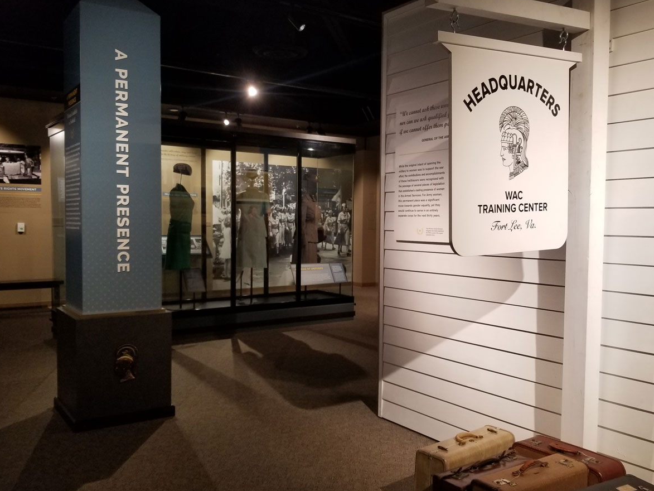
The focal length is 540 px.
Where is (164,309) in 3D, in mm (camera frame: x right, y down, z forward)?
(-1240, 490, 4072)

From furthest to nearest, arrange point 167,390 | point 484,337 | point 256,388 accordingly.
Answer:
point 256,388
point 167,390
point 484,337

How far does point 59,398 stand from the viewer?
4150 mm

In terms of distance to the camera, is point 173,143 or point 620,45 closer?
point 620,45

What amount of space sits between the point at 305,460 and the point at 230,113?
7575 mm

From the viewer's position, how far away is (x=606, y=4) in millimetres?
2616

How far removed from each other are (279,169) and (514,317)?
6.47m

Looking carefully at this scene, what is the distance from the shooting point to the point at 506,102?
2.34 m

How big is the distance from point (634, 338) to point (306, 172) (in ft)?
22.8

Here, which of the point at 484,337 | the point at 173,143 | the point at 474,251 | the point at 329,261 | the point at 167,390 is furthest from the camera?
the point at 329,261

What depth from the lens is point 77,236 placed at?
12.4 ft

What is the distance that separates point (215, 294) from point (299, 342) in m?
2.93

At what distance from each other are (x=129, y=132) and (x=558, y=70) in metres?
2.78

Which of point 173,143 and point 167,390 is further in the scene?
point 173,143

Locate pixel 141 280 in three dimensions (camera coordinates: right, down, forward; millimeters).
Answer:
(-1364, 260, 3926)

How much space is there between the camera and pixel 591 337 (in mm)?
2610

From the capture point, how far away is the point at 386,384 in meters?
4.05

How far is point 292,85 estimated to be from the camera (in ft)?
23.9

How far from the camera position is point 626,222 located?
263 cm

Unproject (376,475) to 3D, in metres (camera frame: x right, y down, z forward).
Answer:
(0.29, 1.36, 3.18)

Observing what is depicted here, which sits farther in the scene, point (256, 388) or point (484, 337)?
point (256, 388)

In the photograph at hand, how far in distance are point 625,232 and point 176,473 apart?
2.77 m

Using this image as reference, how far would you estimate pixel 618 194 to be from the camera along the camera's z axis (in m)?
2.66
